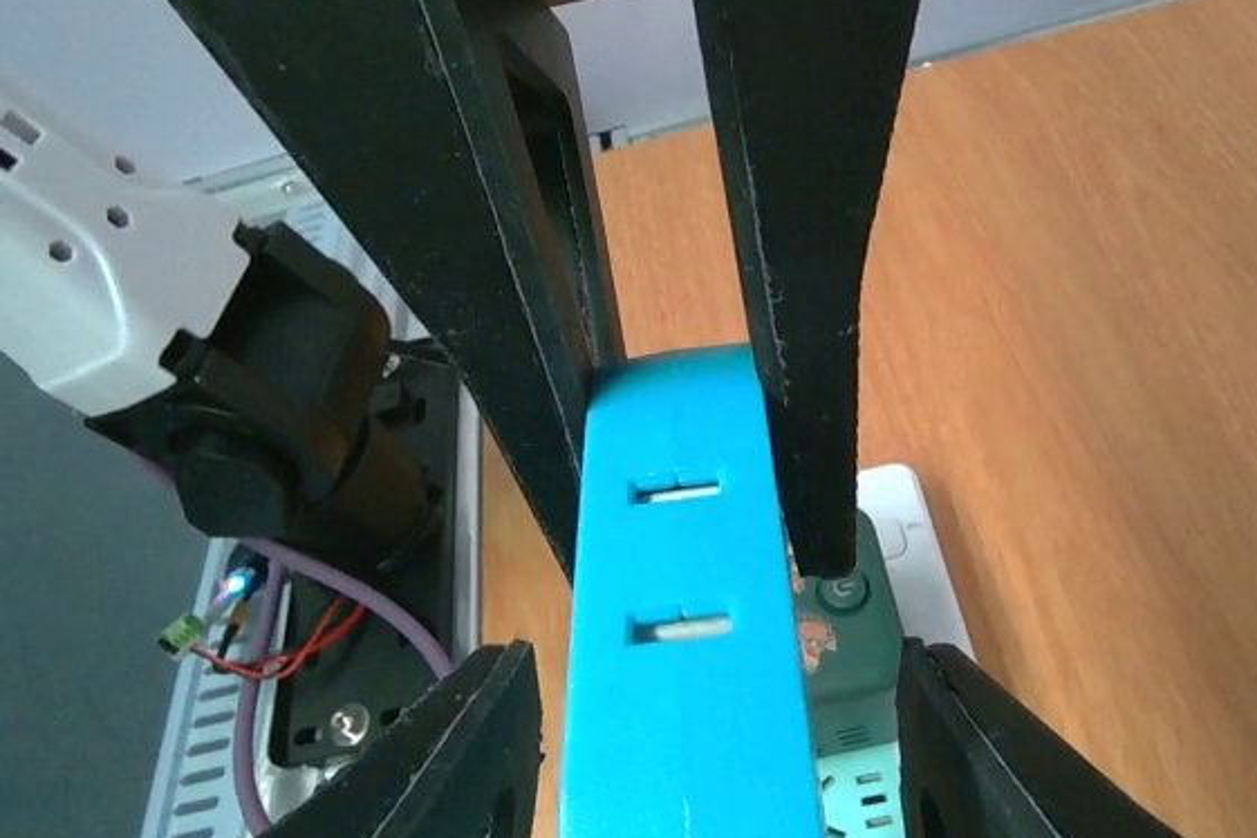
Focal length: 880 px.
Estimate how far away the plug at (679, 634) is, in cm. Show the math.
Actual size ≈ 1.6 cm
Edges: (572, 634), (796, 634)
Size in the image = 796 - 572 = 224 px
Distance = focal length * actual size / size in the image = 880 * 1.6 / 224 = 6.3 cm
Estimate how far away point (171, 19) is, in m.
0.51
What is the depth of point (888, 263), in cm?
43.3
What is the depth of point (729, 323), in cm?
43.1
